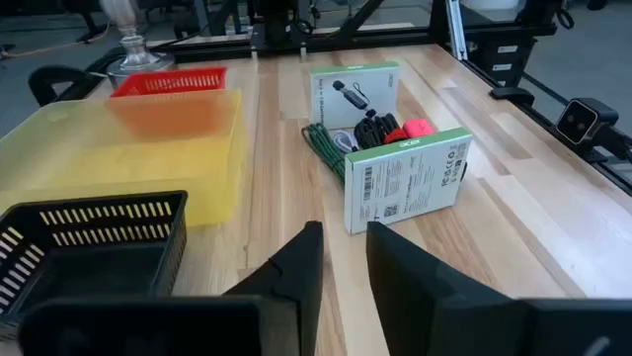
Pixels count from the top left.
Less than 5 in from the camera: is that where pixel 207,282 is?
Answer:
No.
Depth of pixel 383,204 from the viewer?
Answer:
Around 11.7 in.
Tell me whether pixel 479,108 is closer to the camera than pixel 452,200.
Answer:
No.
In three-dimensional space, how far apart are pixel 479,108 and pixel 413,91?
Answer:
Around 4.3 in.
